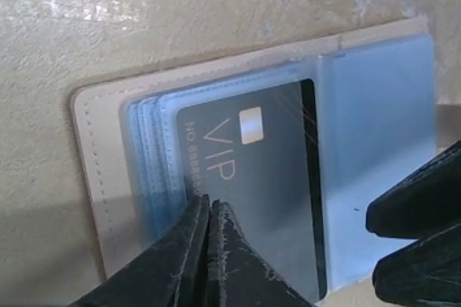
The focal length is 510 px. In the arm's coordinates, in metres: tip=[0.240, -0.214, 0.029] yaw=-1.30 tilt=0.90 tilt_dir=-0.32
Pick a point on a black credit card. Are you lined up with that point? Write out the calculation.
Black credit card: pixel (262, 182)
Going straight down, the gripper lands at: (179, 198)
Error right in the image ~ 0.026 m
Error up in the image ~ 0.003 m
Image right, in the arm's axes = (cos(yaw), sin(yaw)) = (cos(-1.30), sin(-1.30)) = (0.267, -0.964)
Image up, in the arm's axes = (-sin(yaw), cos(yaw)) = (0.964, 0.267)
Move = error right * image right + error up * image up = 0.026 * (0.267, -0.964) + 0.003 * (0.964, 0.267) = (0.010, -0.024) m
Goal = tip + move = (0.240, -0.214) + (0.010, -0.024) = (0.250, -0.238) m
Distance to move = sqrt(0.010**2 + (-0.024)**2) = 0.026 m
Lined up (within 0.02 m)? 0.026 >= 0.02, so no
